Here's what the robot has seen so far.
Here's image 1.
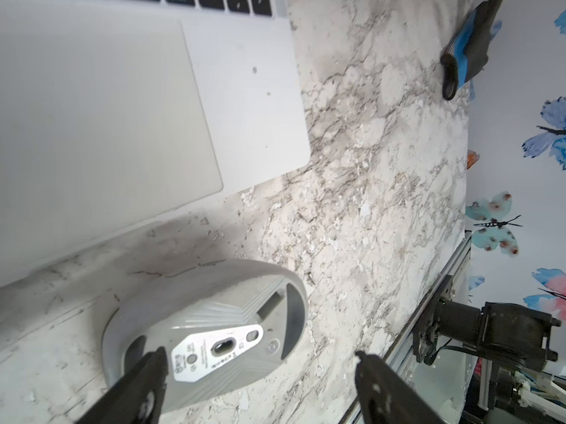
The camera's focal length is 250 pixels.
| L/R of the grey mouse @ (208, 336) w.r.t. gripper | left |
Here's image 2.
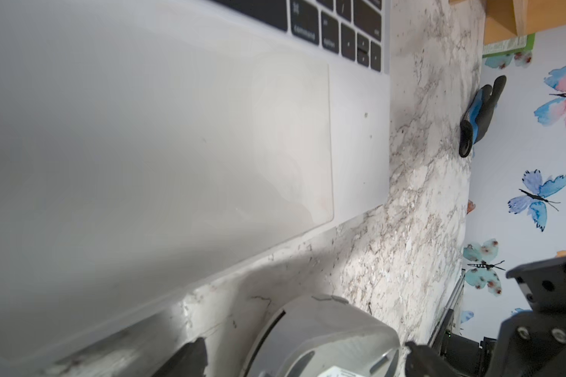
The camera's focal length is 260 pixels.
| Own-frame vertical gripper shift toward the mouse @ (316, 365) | down |
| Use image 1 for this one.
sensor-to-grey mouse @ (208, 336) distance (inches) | 4.5 |
